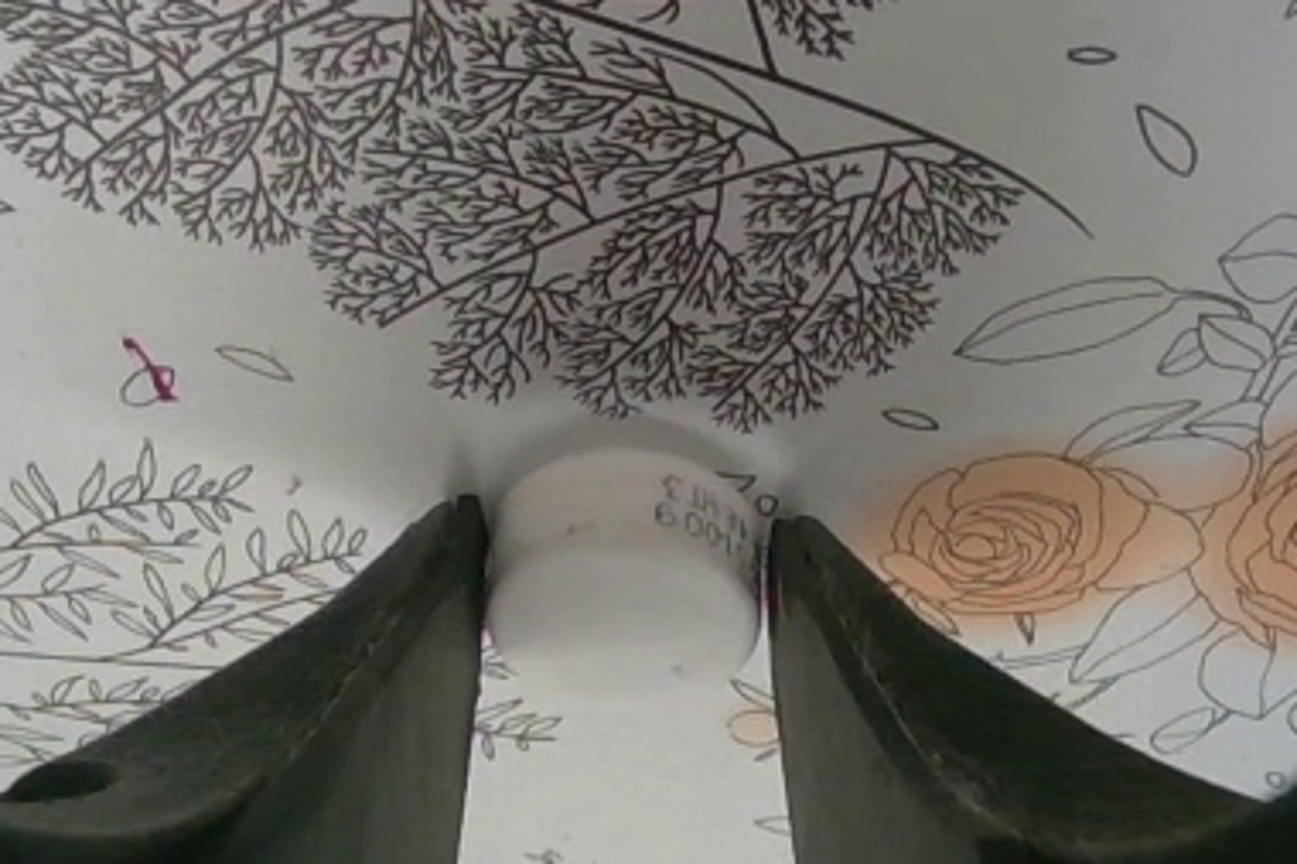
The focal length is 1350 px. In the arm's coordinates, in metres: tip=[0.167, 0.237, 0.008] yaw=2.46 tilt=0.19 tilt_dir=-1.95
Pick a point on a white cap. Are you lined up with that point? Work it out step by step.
White cap: at (622, 541)
Going straight down, the gripper lands at: (622, 536)
Error right in the picture: about 0.001 m
Error up in the picture: about 0.008 m
Picture right, in the arm's axes = (cos(yaw), sin(yaw)) = (cos(2.46), sin(2.46)) = (-0.777, 0.630)
Picture up, in the arm's axes = (-sin(yaw), cos(yaw)) = (-0.630, -0.777)
Move = error right * picture right + error up * picture up = 0.001 * (-0.777, 0.630) + 0.008 * (-0.630, -0.777) = (-0.006, -0.006) m
Goal = tip + move = (0.167, 0.237) + (-0.006, -0.006) = (0.161, 0.231) m
Length of the move = sqrt((-0.006)^2 + (-0.006)^2) = 0.008 m
Lined up (within 0.02 m)? 0.008 < 0.02, so yes
